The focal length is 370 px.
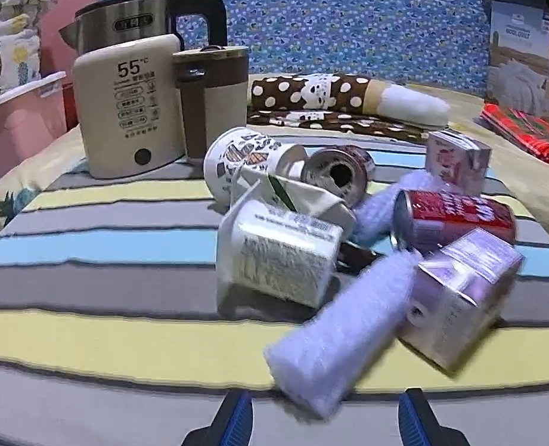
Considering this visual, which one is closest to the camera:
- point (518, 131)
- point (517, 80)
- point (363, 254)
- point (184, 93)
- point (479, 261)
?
point (479, 261)

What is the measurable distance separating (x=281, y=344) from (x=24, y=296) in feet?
0.712

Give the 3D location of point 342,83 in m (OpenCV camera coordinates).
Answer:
(0.143, -0.325, 0.792)

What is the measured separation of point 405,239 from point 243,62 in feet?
0.902

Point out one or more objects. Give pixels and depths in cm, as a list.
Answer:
- polka-dot roll [333,99]: 80.1 cm
- red can [458,218]: 22.6 cm
- striped cloth [95,337]: 19.8 cm
- purple drink carton [458,290]: 15.1 cm
- small pink carton [455,161]: 29.5 cm
- boxed quilt [548,57]: 90.8 cm

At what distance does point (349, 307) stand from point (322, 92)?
28.43 inches

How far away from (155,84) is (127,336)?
296 millimetres

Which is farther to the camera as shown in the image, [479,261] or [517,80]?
[517,80]

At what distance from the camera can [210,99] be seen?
14.68 inches

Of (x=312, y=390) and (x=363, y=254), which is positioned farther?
(x=363, y=254)

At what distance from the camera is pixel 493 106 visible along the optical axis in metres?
0.981

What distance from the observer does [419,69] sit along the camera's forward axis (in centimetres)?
138.3

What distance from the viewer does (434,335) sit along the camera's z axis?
16.6 cm

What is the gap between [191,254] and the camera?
26.9 cm

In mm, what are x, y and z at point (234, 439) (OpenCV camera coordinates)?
(-13, 59, 89)

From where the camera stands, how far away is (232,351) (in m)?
0.187

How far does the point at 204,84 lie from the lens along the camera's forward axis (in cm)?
34.3

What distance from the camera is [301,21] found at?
1.320 m
